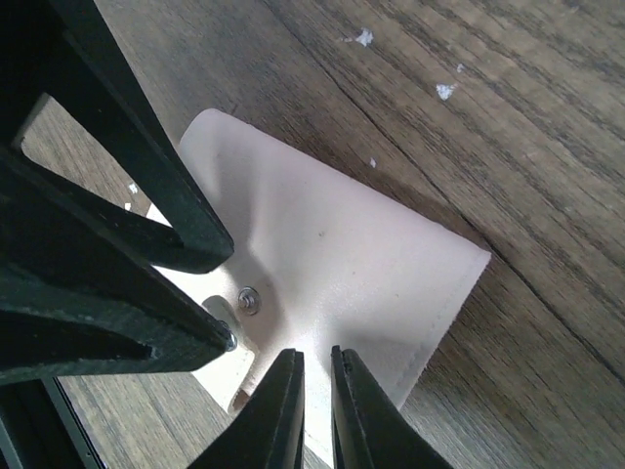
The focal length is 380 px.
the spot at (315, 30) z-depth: 13.3 cm
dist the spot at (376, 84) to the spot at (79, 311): 10.6 cm
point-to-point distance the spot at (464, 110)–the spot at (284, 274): 7.3 cm
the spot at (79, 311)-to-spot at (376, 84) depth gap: 6.3 cm
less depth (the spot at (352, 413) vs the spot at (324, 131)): the spot at (352, 413)
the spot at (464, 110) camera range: 11.5 cm
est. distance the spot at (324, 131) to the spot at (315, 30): 3.7 cm
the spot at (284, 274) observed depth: 11.4 cm
